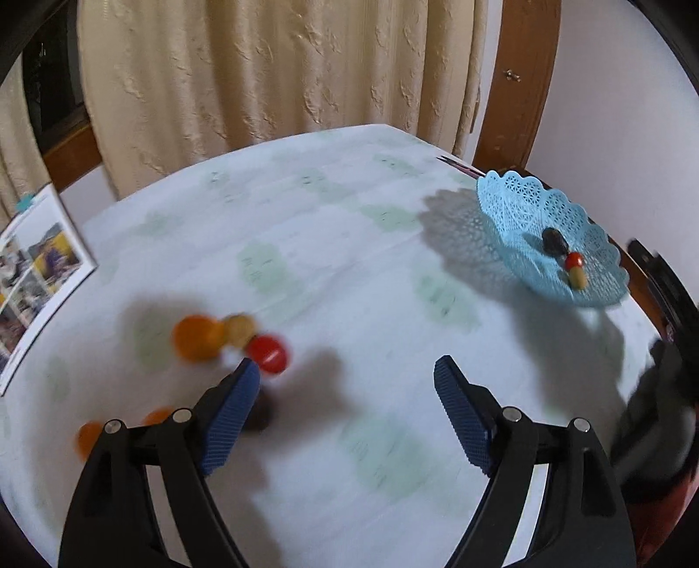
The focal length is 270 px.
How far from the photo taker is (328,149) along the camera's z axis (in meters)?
0.411

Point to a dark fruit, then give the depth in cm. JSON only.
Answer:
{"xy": [261, 413], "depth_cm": 16.0}

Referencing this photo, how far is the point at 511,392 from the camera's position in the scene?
168 mm

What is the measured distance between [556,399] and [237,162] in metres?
0.502

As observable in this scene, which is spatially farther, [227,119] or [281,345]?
[227,119]

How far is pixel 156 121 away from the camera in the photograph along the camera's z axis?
387 mm

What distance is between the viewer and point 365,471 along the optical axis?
0.455ft

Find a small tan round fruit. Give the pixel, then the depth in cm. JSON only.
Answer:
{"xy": [239, 328], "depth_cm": 17.8}

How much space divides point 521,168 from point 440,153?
216.5cm

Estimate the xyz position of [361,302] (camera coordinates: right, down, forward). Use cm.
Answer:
(1.2, 1.2, 22.0)

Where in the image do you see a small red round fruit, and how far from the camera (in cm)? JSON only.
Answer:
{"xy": [268, 354], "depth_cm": 16.8}

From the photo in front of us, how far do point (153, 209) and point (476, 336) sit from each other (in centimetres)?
43.5

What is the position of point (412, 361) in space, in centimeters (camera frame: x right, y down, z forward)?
(4.8, 5.3, 18.8)

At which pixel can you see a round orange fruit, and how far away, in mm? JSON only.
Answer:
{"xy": [195, 337], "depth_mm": 165}

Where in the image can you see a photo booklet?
(35, 267)

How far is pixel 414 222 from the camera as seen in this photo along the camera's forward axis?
28.9cm

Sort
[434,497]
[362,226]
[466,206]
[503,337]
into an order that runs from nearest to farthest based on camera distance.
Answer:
[434,497], [503,337], [362,226], [466,206]

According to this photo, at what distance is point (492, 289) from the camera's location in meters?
0.232

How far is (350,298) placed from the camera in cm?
22.3

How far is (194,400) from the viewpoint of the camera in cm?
16.1

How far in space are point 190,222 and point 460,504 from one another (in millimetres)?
388

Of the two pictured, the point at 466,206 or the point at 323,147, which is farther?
the point at 323,147
